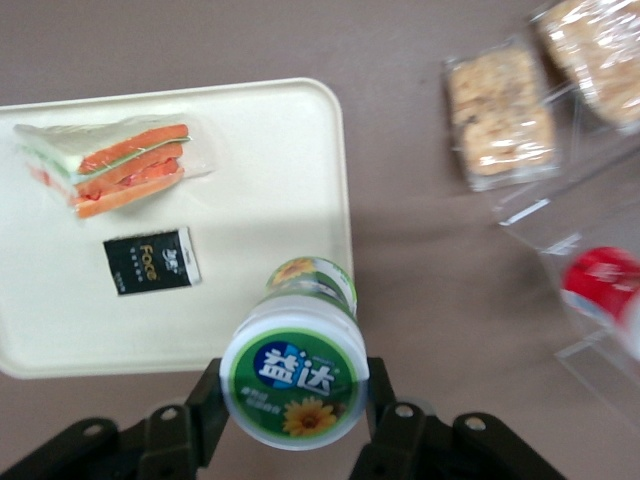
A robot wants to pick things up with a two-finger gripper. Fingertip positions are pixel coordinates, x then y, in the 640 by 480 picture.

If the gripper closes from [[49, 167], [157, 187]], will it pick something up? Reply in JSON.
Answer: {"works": false, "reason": "slips"}

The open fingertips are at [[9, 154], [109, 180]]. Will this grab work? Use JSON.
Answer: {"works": false, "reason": "finger_hits_object"}

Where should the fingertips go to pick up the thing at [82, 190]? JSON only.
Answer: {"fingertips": [[60, 117], [80, 219]]}

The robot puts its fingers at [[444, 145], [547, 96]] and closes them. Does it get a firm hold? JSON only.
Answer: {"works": true}

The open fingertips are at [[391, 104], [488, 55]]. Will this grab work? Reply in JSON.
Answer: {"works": false, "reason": "finger_hits_object"}

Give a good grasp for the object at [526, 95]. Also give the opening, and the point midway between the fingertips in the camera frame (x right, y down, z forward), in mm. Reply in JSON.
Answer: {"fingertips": [[441, 142], [552, 108]], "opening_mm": 90, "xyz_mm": [138, -93, 308]}

